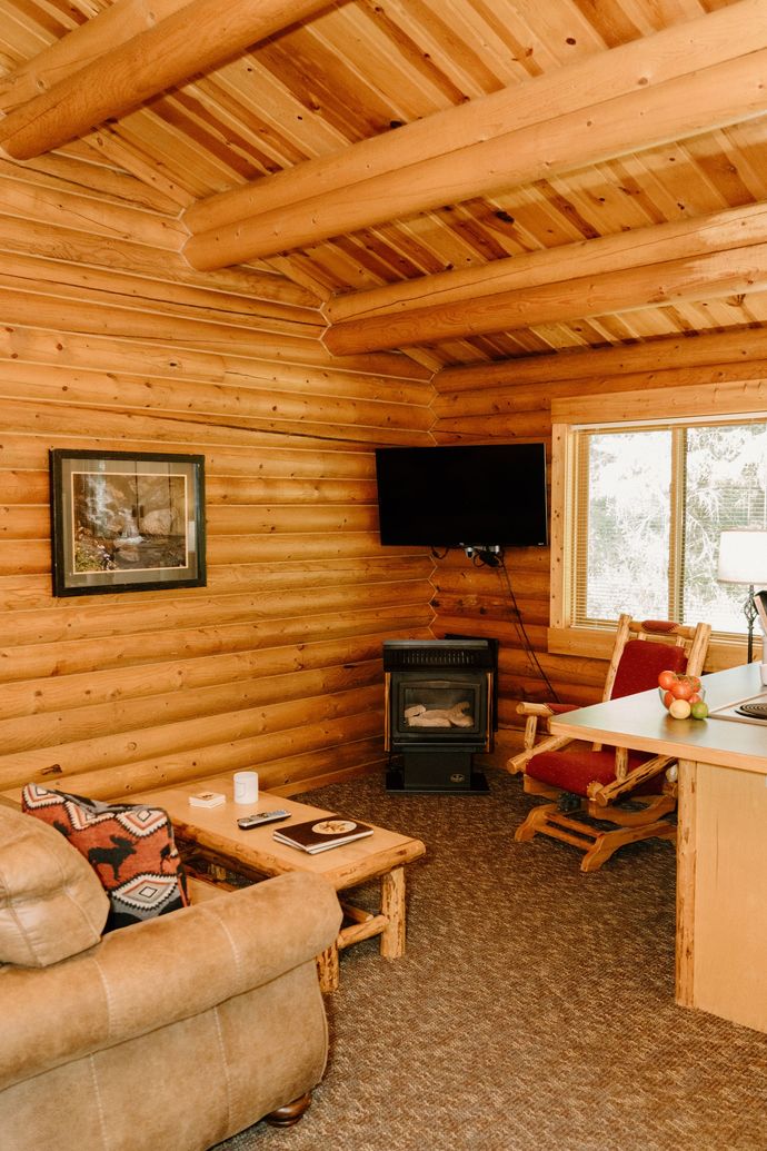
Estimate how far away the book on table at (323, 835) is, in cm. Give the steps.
Edges: (282, 843), (369, 825)
Actual size parallel to the image plane ≈ 31.4 cm
Size in the image = √((369 - 282)² + (843 - 825)²) = 89 px
Focal length ≈ 940 px
Distance = focal length · actual size / size in the image = 940 · 31.4 / 89 = 331.6 cm
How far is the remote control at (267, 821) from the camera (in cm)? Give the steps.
Edges: (237, 825), (290, 812)
Actual size parallel to the image plane ≈ 20.1 cm
Size in the image = √((290 - 237)² + (825 - 812)²) = 55 px
Distance = focal length · actual size / size in the image = 940 · 20.1 / 55 = 343.5 cm
